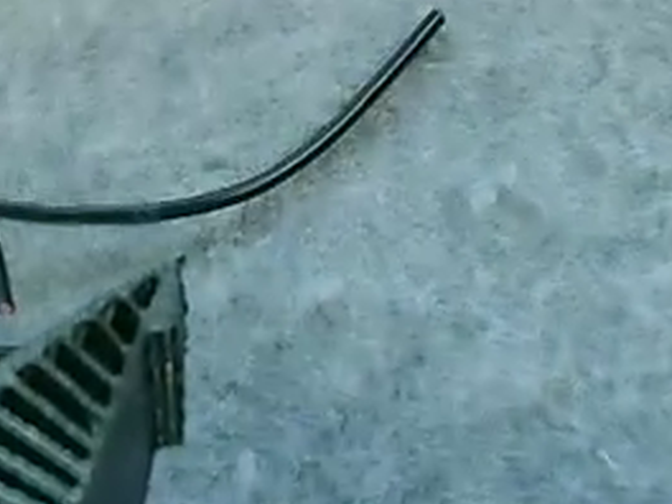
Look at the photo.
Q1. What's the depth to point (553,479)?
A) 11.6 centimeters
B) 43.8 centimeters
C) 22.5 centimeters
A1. C

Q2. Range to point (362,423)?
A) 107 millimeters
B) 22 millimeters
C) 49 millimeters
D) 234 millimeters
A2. D

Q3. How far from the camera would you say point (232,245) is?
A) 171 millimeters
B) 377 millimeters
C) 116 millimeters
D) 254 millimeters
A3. D

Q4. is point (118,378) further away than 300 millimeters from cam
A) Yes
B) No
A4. B

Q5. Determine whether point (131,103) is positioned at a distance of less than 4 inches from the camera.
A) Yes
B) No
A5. B

